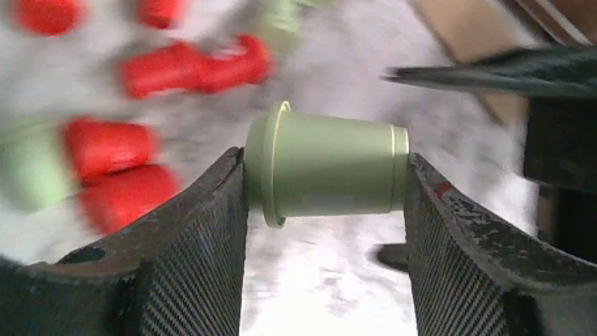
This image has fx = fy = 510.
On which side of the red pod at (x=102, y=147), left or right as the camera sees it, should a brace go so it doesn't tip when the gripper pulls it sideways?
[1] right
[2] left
1
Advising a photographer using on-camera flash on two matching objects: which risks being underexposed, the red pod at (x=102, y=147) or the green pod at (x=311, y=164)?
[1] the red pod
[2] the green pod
1
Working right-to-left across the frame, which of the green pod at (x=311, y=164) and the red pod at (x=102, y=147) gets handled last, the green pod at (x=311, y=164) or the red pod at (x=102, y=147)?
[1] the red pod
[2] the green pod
1
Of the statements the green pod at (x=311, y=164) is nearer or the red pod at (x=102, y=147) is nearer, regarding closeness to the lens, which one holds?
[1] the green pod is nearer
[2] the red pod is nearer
1
